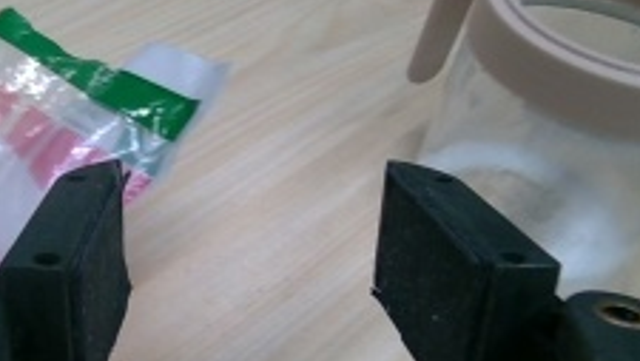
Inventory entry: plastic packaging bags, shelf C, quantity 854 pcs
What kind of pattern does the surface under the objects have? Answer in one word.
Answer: Woodgrain
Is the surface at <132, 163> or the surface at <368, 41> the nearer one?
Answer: the surface at <132, 163>
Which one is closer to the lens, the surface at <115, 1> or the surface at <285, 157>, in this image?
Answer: the surface at <285, 157>
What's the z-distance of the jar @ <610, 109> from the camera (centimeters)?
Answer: 17.0 cm
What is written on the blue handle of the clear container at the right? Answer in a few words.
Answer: The handle is beige, with no visible writing.
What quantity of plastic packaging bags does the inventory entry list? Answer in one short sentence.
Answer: The entry lists 854 pcs of plastic packaging bags.
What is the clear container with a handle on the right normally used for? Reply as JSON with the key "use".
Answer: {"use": "holding and pouring liquids"}
